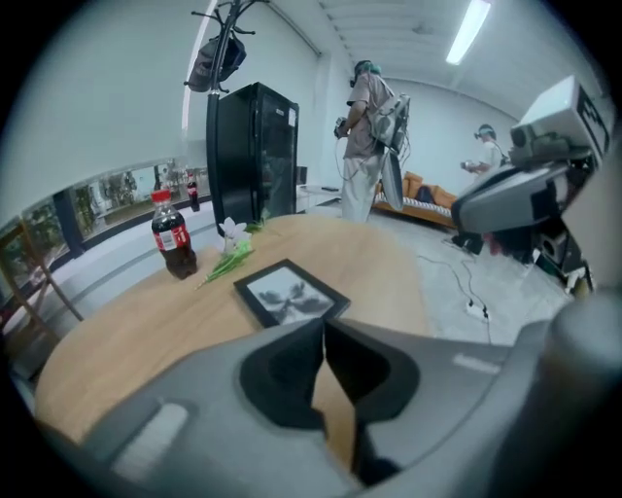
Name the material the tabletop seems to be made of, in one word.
Wood
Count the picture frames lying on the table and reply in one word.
One
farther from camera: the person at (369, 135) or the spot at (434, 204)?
spot at (434, 204)
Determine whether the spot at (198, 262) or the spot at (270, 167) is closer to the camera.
spot at (198, 262)
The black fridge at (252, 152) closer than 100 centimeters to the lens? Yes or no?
Yes.
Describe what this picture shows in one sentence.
A gripper is held over a wooden table with a cola bottle, a flower and a black picture frame on it, while people wearing headsets stand in the room beyond.
